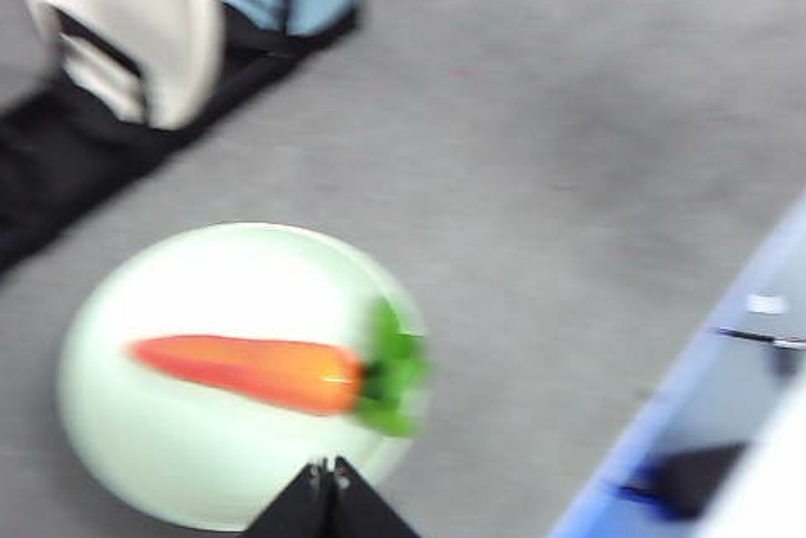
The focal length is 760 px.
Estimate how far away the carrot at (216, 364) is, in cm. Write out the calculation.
Actual size ≈ 14.7 cm
Opposite edges: (124, 351), (361, 385)
Size in the image = √((361 − 124)² + (385 − 351)²) = 239 px
Depth = focal length × actual size / size in the image = 760 × 14.7 / 239 = 46.7 cm
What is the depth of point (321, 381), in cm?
44.1
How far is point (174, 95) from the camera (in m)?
0.540
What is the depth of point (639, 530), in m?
0.412
